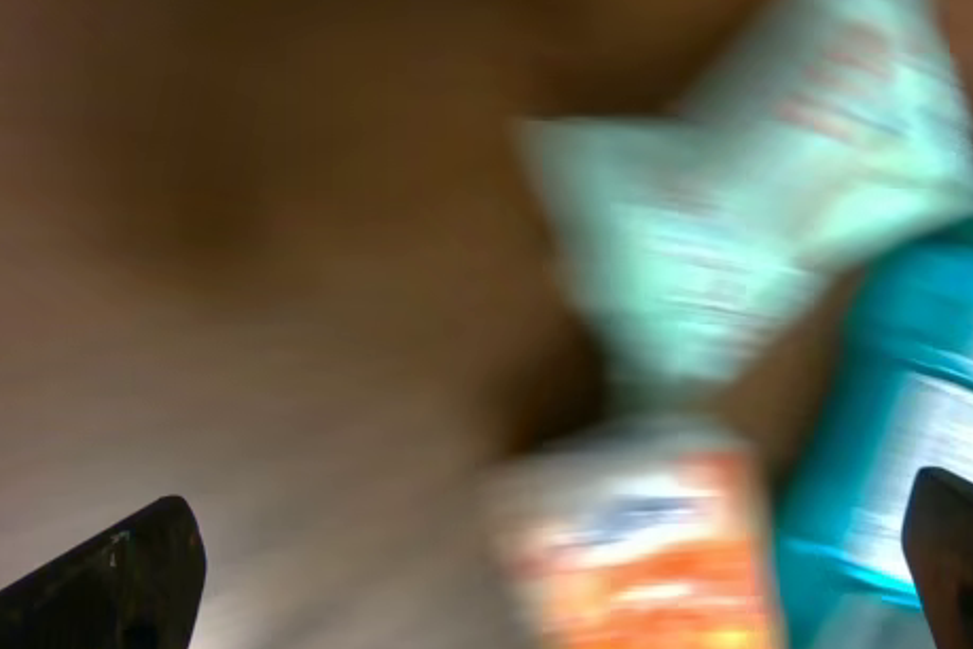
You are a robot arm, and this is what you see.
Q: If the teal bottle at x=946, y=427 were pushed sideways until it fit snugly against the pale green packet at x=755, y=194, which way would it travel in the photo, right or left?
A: Left
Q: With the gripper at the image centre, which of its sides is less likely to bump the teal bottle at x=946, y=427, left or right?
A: Left
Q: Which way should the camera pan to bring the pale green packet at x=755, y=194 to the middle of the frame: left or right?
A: Right
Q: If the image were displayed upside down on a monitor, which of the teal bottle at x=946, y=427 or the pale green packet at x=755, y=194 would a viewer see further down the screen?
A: The pale green packet
